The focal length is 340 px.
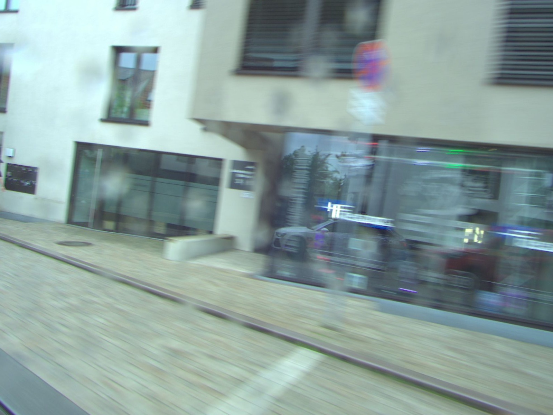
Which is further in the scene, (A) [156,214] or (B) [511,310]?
(A) [156,214]

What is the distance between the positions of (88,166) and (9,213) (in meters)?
3.21

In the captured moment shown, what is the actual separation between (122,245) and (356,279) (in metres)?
5.88

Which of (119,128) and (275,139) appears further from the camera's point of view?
(119,128)

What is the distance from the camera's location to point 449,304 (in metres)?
6.07

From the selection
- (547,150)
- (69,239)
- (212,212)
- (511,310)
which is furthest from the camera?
(212,212)

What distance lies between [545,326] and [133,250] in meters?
7.96

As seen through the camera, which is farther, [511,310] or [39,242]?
[39,242]

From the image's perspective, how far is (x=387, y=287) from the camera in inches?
228

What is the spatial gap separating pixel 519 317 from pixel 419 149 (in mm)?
3079

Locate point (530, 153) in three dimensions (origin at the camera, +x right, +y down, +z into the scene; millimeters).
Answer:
(3964, -812, 5395)

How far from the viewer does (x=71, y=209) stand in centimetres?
1156

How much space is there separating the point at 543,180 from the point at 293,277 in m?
4.37

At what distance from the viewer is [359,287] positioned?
6.23 meters

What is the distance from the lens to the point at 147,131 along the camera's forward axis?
35.2ft

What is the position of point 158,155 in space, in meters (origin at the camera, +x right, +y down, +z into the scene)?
(-3.70, -1.58, 10.73)

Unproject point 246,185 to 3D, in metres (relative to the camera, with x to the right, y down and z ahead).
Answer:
(-0.86, -0.59, 9.74)

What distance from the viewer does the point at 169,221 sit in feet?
34.6

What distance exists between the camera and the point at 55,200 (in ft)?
38.2

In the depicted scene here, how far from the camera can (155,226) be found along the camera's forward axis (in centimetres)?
1243

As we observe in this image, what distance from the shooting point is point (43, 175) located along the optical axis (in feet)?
38.9

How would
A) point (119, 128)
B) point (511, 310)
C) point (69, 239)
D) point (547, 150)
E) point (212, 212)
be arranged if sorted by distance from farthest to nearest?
point (119, 128)
point (212, 212)
point (69, 239)
point (511, 310)
point (547, 150)

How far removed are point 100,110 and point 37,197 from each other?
3781mm
